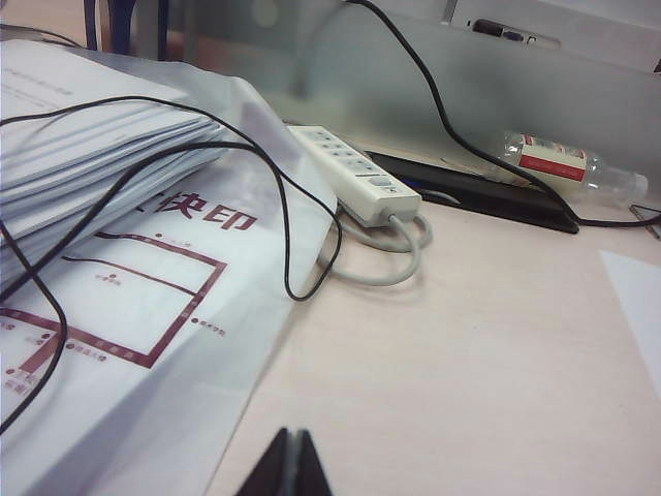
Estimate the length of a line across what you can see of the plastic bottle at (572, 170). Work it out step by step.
True size ≈ 6.0 cm
Edges: (564, 195), (580, 148)
Apparent size = sqrt((580 - 564)^2 + (195 - 148)^2) = 50 px
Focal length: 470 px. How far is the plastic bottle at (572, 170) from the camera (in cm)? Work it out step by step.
Distance = focal length * true size / apparent size = 470 * 6.0 / 50 = 56.4 cm
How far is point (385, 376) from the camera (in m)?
0.300
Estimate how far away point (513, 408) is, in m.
0.299
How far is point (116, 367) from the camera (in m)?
0.237
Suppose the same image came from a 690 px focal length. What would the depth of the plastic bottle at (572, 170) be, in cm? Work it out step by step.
Distance = focal length * true size / apparent size = 690 * 6.0 / 50 = 82.8 cm
